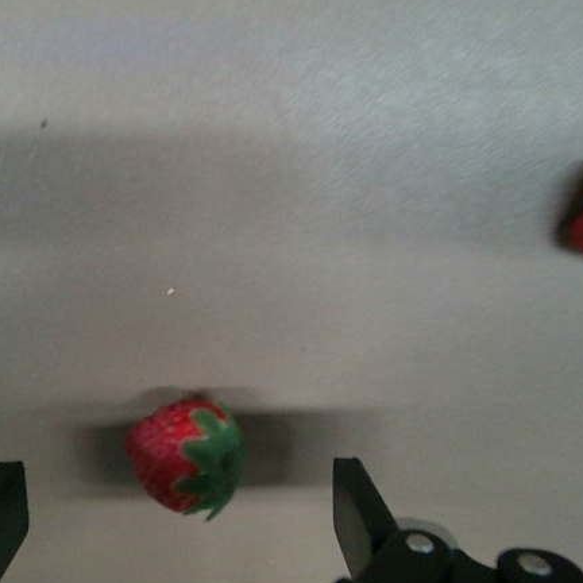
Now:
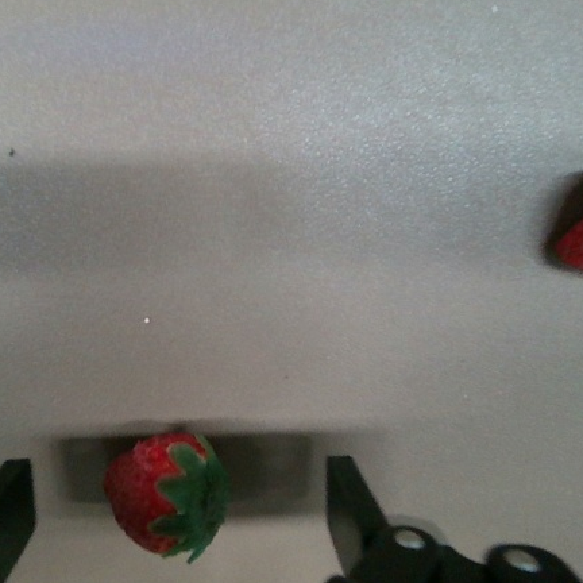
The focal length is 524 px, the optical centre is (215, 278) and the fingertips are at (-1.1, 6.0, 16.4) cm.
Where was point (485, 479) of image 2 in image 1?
[487, 450]
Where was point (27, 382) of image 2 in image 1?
[52, 348]
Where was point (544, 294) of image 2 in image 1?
[554, 276]
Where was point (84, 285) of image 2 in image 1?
[110, 256]
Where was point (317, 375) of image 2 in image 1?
[332, 348]
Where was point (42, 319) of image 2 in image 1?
[69, 288]
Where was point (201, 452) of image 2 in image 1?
[222, 418]
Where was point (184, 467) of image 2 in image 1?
[206, 431]
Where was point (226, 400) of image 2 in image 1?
[244, 369]
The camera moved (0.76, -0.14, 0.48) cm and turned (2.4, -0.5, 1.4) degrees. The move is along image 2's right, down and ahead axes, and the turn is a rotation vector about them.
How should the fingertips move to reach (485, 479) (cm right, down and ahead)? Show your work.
In image 1: (487, 450)
Lens distortion: small
Corrected for the turn = (487, 450) rotated by (-2.4, 0.5, -1.4) degrees = (501, 469)
Disparity in x = 501 - 485 = 16 px
Pixels from centre = 501 - 215 = 286 px
Depth = (focal length * move right - pixels from centre * move ahead) / disparity = (524 * 0.76 - 286 * 0.48) / 16 = (398.24 - 137.28) / 16 = 260.96 / 16 = 16.3 cm
Right of the camera = (x - centre x) * depth / focal length = (485 - 215) * 16.3 / 524 = 8.4 cm
Down from the camera = (y - centre y) * depth / focal length = (479 - 278) * 16.3 / 524 = 6.3 cm
From the fingertips = (right, down, depth) - fingertips = (8.4, 6.3, 16.3) - (-1.1, 6.0, 16.4) = (9.5, 0.3, -0.1) cm
Would the fingertips close on that exact spot? no
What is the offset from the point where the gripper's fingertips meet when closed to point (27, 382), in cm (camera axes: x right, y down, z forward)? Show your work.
In image 1: (52, 348)
Lens distortion: small
Corrected for the turn = (52, 348) rotated by (-2.4, 0.5, -1.4) degrees = (58, 374)
Disparity in x = 58 - 27 = 31 px
Pixels from centre = 58 - 215 = -157 px
Depth = (focal length * move right - pixels from centre * move ahead) / disparity = (524 * 0.76 - (-157) * 0.48) / 31 = (398.24 - (-75.36)) / 31 = 473.6 / 31 = 15.3 cm
Right of the camera = (x - centre x) * depth / focal length = (27 - 215) * 15.3 / 524 = -5.5 cm
Down from the camera = (y - centre y) * depth / focal length = (382 - 278) * 15.3 / 524 = 3.0 cm
From the fingertips = (right, down, depth) - fingertips = (-5.5, 3.0, 15.3) - (-1.1, 6.0, 16.4) = (-4.4, -3.0, -1.1) cm
Would the fingertips close on that exact spot? no
